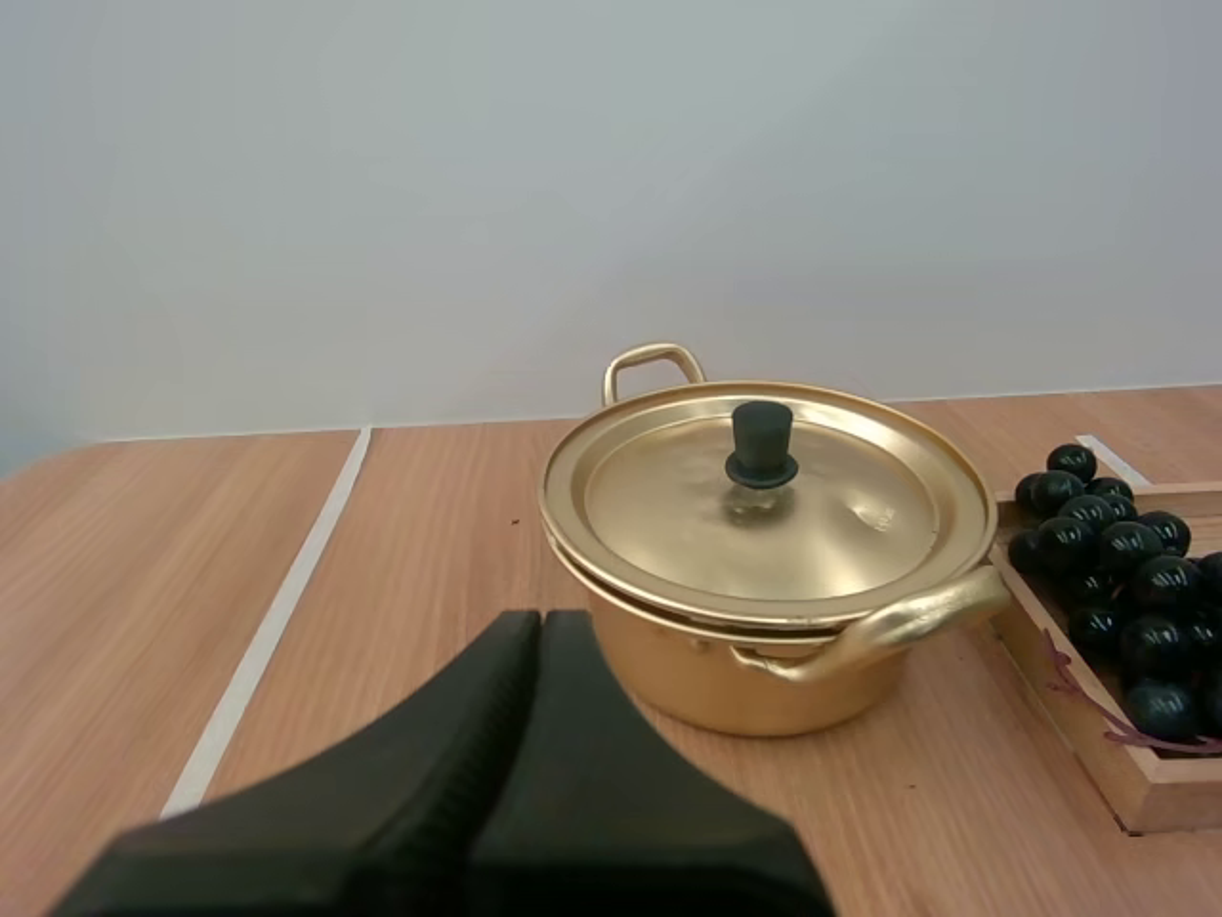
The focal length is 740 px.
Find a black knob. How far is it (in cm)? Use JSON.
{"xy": [760, 463], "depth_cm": 27.6}
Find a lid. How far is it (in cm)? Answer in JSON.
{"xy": [753, 505], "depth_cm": 26.8}
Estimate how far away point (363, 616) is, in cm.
33.8
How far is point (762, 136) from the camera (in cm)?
41.0
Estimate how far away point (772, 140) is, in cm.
41.2
